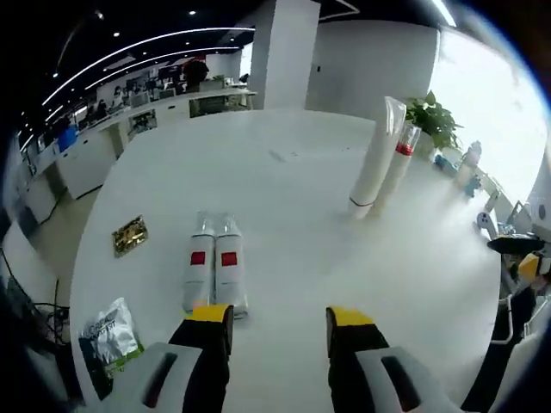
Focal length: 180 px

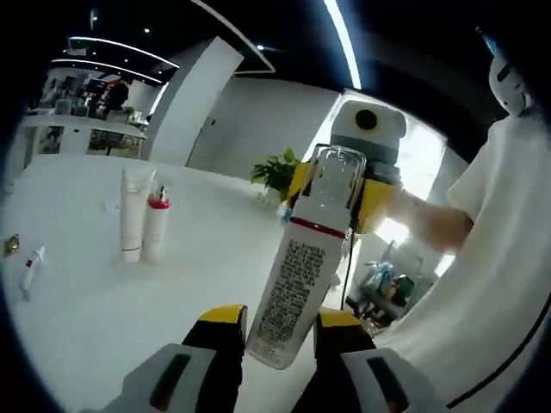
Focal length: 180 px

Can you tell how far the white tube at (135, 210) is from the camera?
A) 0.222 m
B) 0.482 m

A) 0.222 m

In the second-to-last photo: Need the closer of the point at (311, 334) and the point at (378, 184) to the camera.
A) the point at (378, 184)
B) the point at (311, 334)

B) the point at (311, 334)

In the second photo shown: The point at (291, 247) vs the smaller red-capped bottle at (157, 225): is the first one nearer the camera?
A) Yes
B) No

A) Yes

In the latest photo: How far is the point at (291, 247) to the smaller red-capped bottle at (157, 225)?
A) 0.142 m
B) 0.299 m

B) 0.299 m

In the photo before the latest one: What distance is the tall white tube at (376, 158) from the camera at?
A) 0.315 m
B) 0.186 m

B) 0.186 m

